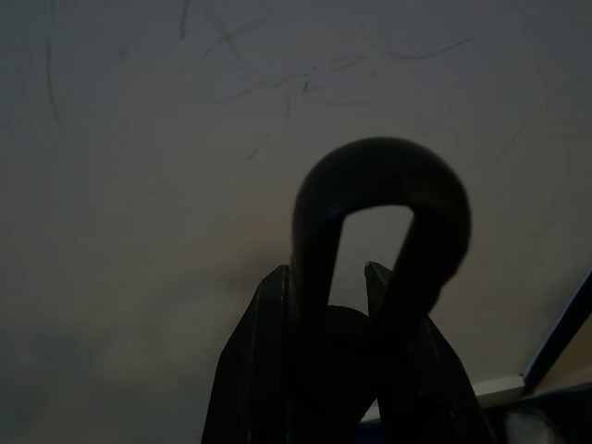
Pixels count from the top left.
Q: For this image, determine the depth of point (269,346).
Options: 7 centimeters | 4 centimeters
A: 7 centimeters
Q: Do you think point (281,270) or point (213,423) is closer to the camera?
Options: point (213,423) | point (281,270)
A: point (213,423)
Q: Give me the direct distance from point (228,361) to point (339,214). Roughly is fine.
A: 4 centimeters.
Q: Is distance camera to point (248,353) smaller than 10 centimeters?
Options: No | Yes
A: Yes
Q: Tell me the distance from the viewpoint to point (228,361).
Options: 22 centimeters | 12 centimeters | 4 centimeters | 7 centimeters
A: 7 centimeters
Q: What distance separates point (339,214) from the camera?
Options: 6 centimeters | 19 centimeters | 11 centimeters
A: 6 centimeters
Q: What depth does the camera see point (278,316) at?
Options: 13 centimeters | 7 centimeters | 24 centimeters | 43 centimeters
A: 7 centimeters
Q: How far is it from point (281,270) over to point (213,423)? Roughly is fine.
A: 4 centimeters.
